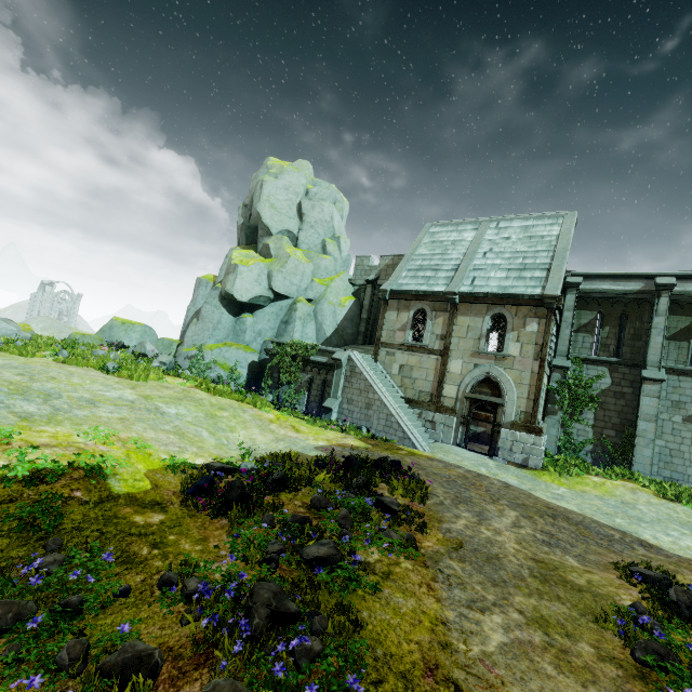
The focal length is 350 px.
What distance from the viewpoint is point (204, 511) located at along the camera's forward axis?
6242 millimetres

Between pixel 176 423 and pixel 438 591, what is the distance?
8463 millimetres

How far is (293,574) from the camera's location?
16.2 feet

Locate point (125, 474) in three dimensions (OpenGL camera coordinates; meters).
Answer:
(-4.02, -2.34, -6.32)

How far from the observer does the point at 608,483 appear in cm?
1391

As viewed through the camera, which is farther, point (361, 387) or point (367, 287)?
point (367, 287)

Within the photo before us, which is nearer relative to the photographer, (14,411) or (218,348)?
(14,411)

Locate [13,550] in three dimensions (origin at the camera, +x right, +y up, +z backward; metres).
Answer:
(-4.07, -2.51, -4.24)

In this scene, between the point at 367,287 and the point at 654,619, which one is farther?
the point at 367,287

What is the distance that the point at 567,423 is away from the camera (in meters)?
17.9

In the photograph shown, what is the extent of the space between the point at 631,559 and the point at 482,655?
20.9 feet

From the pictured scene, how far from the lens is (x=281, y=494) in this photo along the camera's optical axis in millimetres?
7637

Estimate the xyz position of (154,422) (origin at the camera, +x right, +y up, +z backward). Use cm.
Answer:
(-549, -218, -989)

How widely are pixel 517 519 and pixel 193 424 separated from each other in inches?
380

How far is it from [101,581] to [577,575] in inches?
304

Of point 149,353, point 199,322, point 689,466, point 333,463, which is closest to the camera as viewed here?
point 333,463

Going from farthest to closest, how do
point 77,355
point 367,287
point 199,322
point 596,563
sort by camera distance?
point 367,287, point 199,322, point 77,355, point 596,563

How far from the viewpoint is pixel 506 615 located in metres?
4.88

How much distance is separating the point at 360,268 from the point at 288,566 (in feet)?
78.6

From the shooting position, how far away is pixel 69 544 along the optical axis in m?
4.54

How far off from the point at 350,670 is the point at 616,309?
20.7 metres

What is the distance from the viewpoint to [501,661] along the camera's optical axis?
404 centimetres

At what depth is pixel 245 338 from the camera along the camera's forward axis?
74.9ft
